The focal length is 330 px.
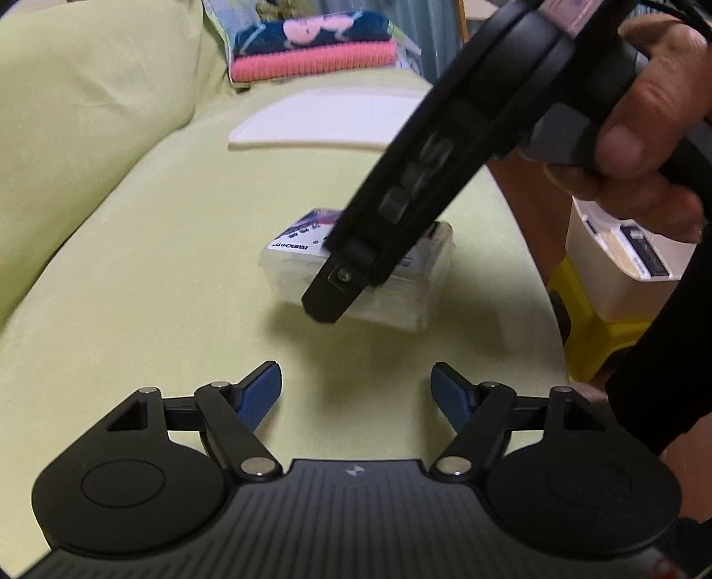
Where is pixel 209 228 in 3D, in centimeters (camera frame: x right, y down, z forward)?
(-14.2, -5.8, 29.0)

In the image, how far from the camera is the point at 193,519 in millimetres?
41

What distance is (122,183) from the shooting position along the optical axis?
0.464 m

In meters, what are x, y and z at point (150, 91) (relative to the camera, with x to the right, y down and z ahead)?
(-0.451, -0.426, 0.517)

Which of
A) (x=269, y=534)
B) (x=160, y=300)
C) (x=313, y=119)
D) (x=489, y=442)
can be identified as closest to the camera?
(x=269, y=534)

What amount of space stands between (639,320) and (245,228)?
608mm

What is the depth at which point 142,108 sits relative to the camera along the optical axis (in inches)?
19.74

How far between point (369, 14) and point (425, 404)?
3.454ft

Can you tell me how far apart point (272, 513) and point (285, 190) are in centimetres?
30.2

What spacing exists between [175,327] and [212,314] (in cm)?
3.2

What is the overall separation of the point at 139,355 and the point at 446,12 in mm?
1996

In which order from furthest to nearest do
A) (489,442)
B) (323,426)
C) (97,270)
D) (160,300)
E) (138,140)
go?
1. (138,140)
2. (97,270)
3. (160,300)
4. (323,426)
5. (489,442)

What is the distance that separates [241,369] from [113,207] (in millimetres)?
408

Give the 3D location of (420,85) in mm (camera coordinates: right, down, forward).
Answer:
(138, -461, 643)

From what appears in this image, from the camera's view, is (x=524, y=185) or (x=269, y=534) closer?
(x=269, y=534)

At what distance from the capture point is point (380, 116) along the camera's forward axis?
414mm

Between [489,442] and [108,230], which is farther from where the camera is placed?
[108,230]

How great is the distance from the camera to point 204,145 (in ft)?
1.510

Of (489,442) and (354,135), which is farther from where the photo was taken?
(354,135)

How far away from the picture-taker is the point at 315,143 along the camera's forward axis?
0.366m

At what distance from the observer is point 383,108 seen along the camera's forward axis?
439mm

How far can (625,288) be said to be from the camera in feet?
1.190

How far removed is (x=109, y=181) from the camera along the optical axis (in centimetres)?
44.4
